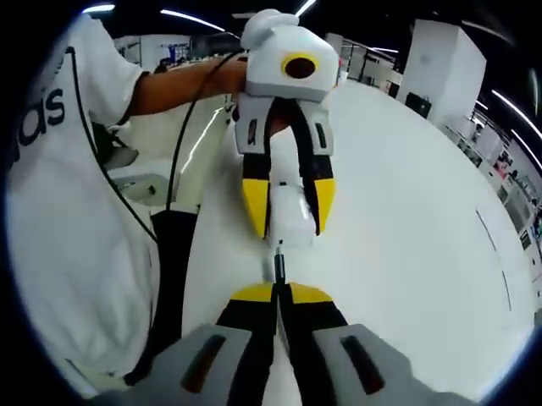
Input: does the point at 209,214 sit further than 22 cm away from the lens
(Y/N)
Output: N
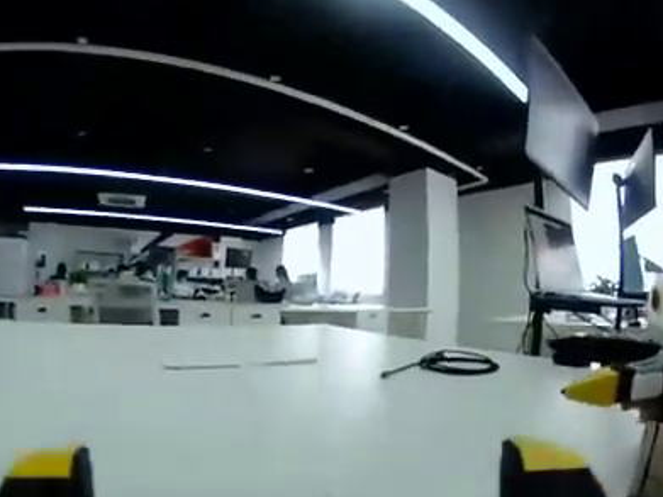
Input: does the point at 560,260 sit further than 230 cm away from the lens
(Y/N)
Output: N
